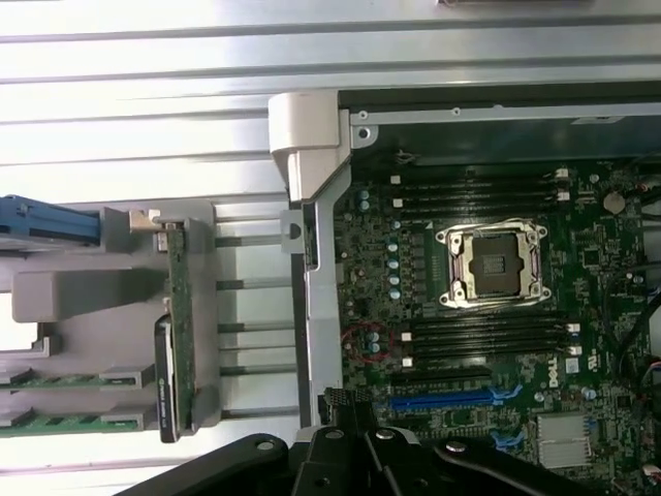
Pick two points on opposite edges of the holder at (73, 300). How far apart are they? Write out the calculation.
True span ≈ 19.3 cm
Edges: (103, 205), (111, 431)
Span in the image = √((111 - 103)² + (431 - 205)²) = 226 px
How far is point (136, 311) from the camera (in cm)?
36.4
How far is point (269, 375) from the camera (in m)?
0.378
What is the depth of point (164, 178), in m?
0.380
